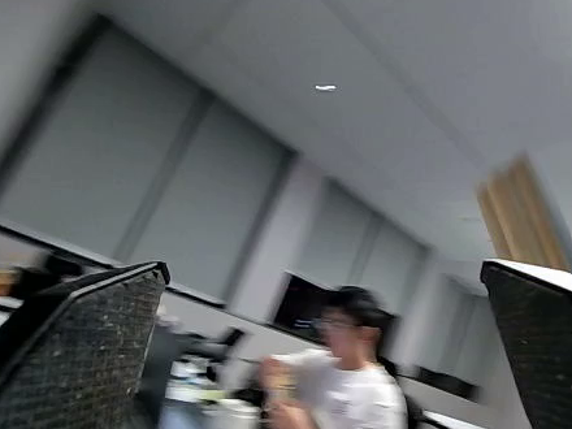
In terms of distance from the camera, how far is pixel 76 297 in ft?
0.211

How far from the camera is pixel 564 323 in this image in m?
0.060

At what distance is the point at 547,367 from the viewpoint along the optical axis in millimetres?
64

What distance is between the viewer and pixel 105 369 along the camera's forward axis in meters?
0.072

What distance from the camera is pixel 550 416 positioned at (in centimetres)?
6.3

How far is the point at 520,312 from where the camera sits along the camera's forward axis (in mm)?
76

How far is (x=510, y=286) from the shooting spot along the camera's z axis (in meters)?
0.080

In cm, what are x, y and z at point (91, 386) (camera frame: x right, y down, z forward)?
(-3.3, 3.0, 6.8)

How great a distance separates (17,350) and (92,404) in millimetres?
21

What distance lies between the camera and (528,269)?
3.02 inches

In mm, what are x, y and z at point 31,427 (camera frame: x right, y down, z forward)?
(-34, 29, 54)

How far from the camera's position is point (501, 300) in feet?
0.278

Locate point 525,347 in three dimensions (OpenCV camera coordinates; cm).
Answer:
(4.7, 2.6, 7.3)
